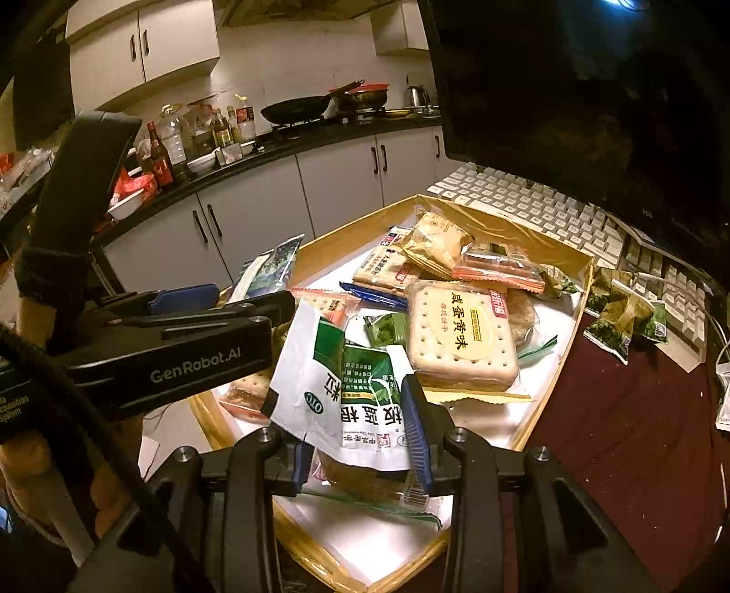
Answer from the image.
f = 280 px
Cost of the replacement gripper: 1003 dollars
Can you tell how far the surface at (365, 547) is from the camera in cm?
Roughly 10.4 centimeters.

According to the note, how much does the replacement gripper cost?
1003 dollars

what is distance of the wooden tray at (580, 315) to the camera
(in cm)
15.1 centimeters or so.

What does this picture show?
A gripper holds a green and white packet over a tray of packaged snacks, with a keyboard and a dark screen to the right and a kitchen counter behind.

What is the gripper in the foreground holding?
A green and white packet

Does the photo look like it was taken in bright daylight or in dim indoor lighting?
Dim indoor lighting

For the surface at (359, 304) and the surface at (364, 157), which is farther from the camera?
The farther one is the surface at (364, 157).

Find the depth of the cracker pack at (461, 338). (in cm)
15.2 centimeters.

